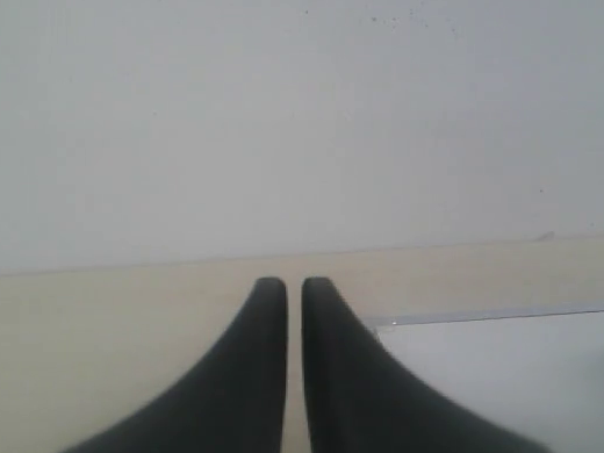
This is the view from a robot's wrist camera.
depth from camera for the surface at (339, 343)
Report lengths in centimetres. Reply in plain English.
Measured from the camera, the surface at (339, 343) is 8.8 centimetres away.

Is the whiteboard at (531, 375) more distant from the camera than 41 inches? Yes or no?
No.

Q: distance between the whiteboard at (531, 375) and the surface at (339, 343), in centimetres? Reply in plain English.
Measured point to point, the whiteboard at (531, 375) and the surface at (339, 343) are 44.2 centimetres apart.

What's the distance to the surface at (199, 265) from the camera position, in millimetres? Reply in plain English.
The surface at (199, 265) appears at a camera distance of 704 millimetres.

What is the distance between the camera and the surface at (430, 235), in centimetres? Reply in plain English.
The distance between the lens and the surface at (430, 235) is 72.5 centimetres.

